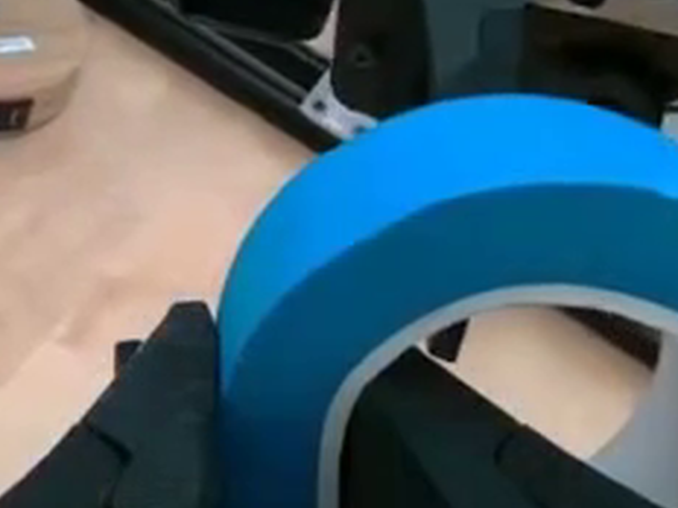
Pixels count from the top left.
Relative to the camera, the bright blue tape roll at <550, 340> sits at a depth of 23.3 inches.
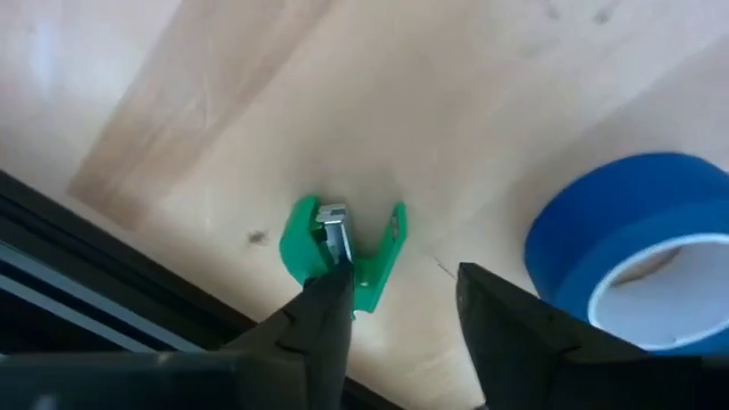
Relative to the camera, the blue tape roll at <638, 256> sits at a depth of 3.6 inches.
